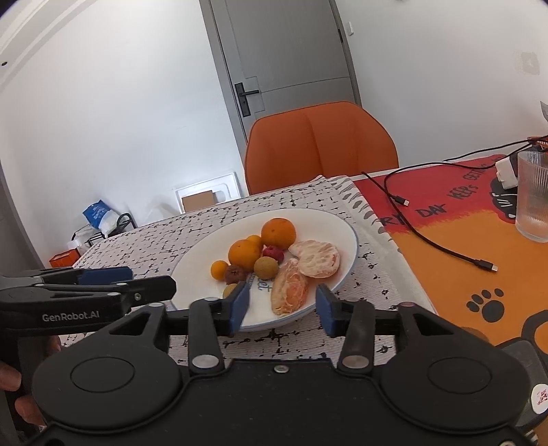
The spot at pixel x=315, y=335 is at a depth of 20.4 centimeters.
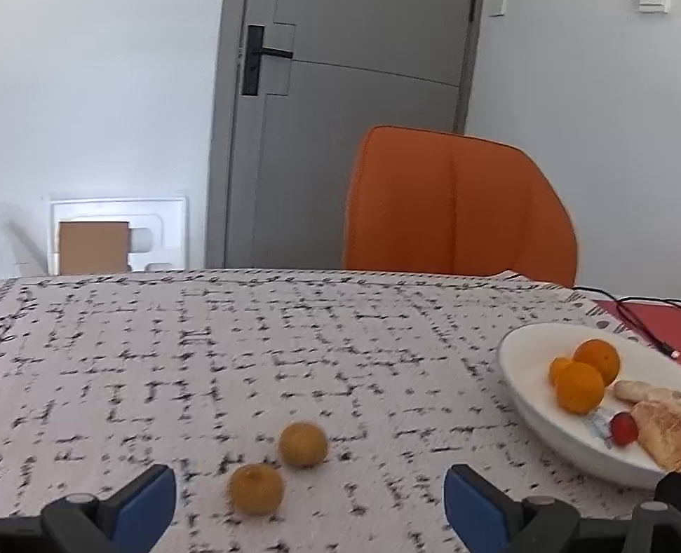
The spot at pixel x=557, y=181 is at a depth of 137.7 centimeters.
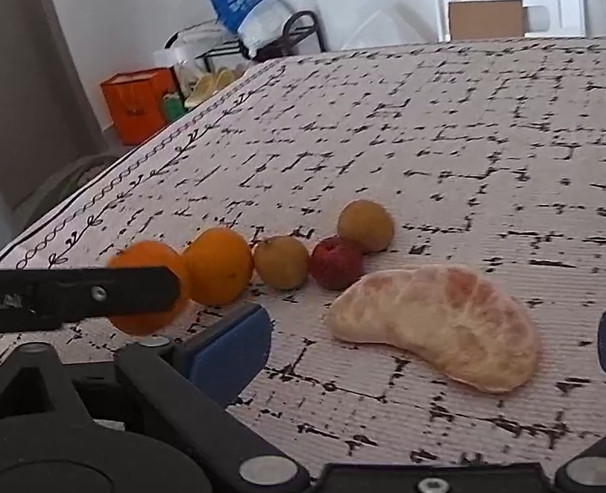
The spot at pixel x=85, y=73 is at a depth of 259.9 centimeters.
